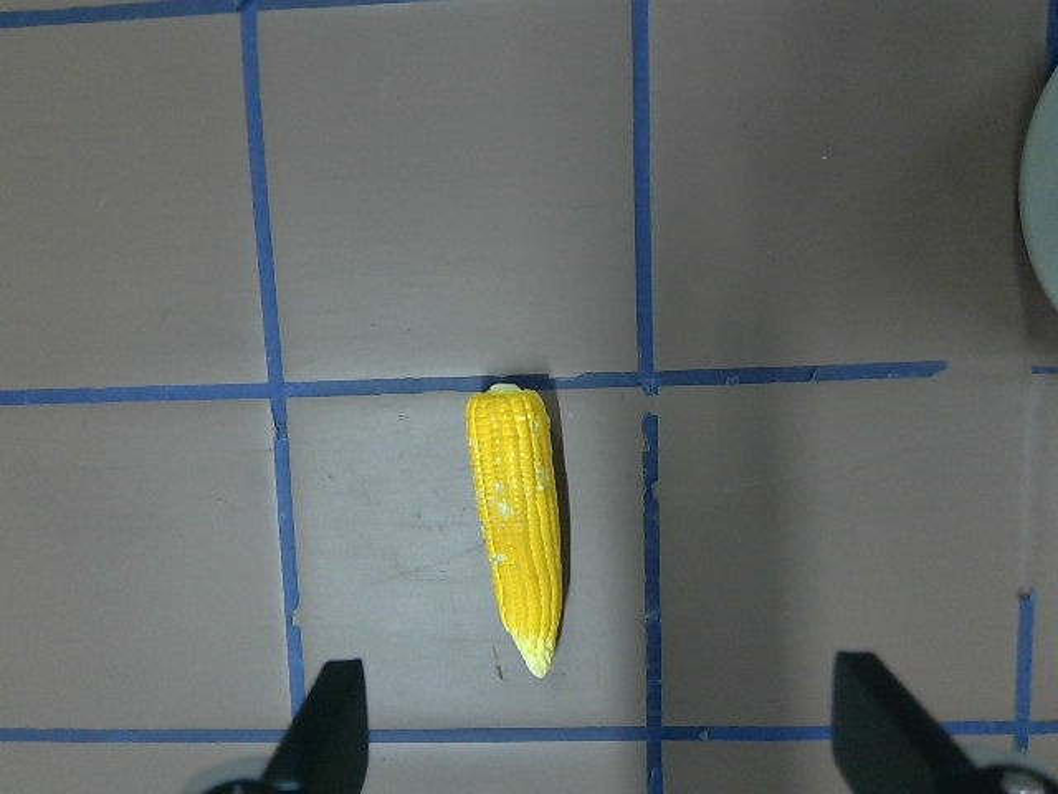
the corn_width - 0.045 m
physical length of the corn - 0.183 m
